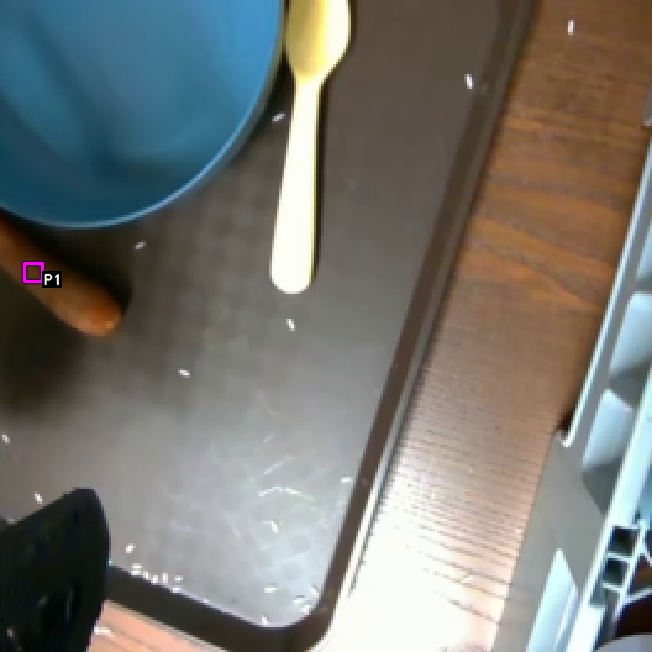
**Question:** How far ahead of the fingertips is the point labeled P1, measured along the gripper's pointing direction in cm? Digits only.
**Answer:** 22.7

